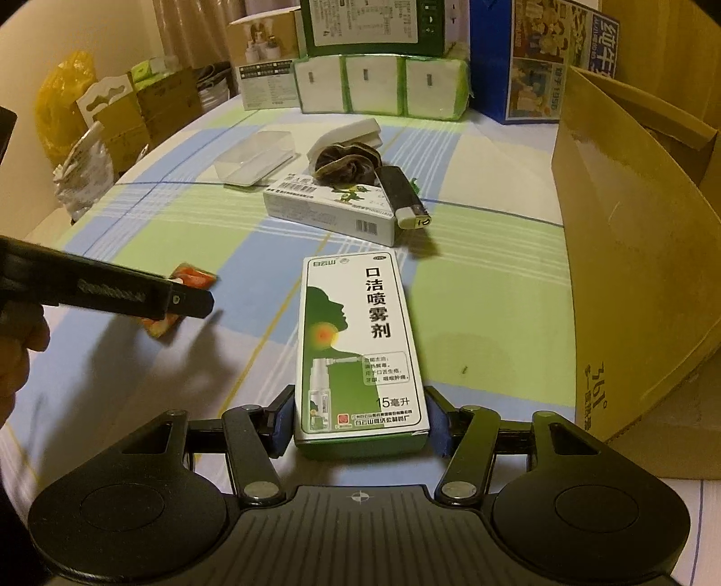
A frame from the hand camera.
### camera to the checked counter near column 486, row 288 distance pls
Approximately 21.7 centimeters

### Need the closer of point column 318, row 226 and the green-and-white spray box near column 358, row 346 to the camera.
The green-and-white spray box near column 358, row 346

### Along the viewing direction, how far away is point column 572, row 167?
Approximately 22.8 centimeters

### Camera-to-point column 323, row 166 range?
Approximately 25.9 centimeters

